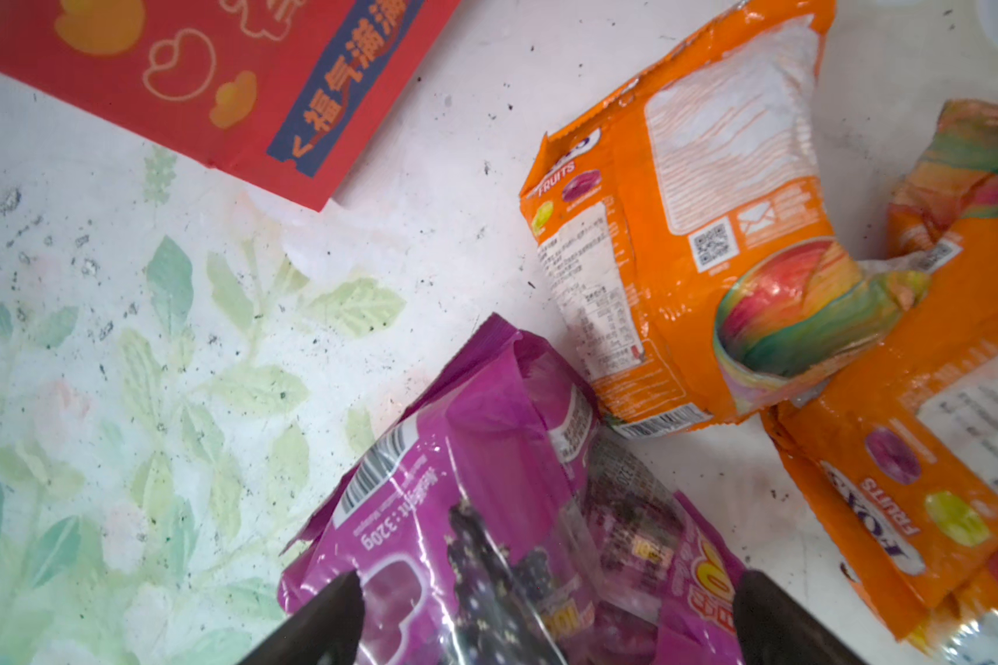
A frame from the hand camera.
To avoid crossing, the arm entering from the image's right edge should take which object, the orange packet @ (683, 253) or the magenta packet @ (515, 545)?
the orange packet
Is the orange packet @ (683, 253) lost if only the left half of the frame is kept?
yes
